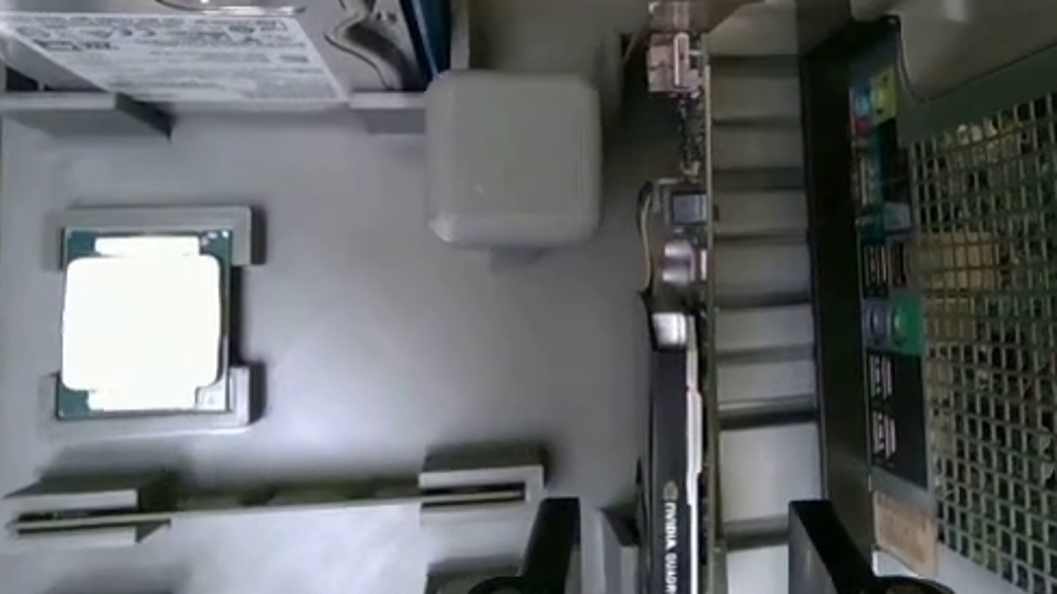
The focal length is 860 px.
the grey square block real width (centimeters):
2.8
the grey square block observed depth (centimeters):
14.0
